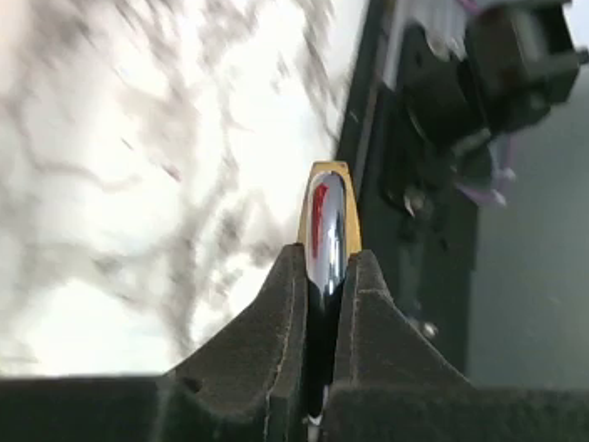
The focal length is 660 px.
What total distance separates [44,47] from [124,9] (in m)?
0.062

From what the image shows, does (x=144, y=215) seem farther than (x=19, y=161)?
Yes

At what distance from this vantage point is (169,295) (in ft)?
1.197

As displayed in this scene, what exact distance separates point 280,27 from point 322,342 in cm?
42.3

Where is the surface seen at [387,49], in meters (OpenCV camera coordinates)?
(0.081, -0.149, 0.558)

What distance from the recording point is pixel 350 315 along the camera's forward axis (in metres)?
0.102

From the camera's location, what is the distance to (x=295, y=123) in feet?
1.524

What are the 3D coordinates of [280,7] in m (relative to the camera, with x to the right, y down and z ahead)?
(-0.011, -0.161, 0.490)

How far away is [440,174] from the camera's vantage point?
1.773ft

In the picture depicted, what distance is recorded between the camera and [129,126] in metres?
0.380

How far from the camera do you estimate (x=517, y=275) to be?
58.1cm

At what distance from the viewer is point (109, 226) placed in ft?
1.164

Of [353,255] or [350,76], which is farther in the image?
[350,76]

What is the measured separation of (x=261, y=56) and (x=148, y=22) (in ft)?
0.284

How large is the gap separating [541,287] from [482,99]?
219mm

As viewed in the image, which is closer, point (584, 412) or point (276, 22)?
point (584, 412)

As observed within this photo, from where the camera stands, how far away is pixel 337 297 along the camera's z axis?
0.378 ft
